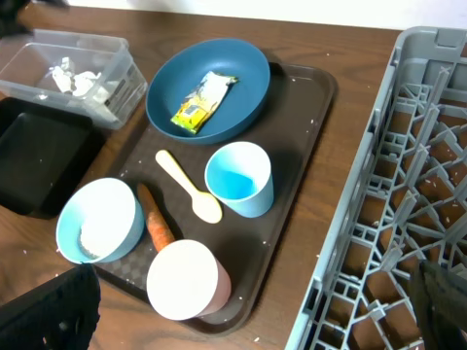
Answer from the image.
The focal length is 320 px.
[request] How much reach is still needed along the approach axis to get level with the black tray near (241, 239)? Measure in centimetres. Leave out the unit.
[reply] 26.3
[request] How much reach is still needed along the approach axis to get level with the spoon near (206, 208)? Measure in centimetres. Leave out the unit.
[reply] 30.2
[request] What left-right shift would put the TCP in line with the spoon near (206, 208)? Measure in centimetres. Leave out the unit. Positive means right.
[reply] -5.9
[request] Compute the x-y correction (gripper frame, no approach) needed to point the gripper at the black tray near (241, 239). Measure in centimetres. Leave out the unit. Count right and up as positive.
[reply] [-1.0, -17.5]
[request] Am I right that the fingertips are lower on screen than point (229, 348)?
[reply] no
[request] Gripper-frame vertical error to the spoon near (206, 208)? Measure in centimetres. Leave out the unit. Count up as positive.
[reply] -15.2
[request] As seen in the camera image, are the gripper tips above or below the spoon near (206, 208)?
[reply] below
